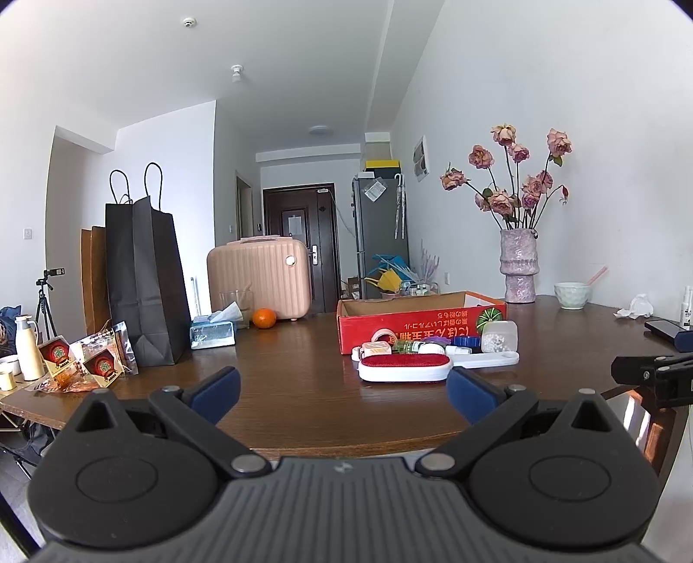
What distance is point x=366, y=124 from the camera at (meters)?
3.77 metres

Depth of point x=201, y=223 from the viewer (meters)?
2.95 metres

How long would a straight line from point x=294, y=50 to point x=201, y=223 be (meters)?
1.87 metres

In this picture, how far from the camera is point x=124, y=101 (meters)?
2.32 metres

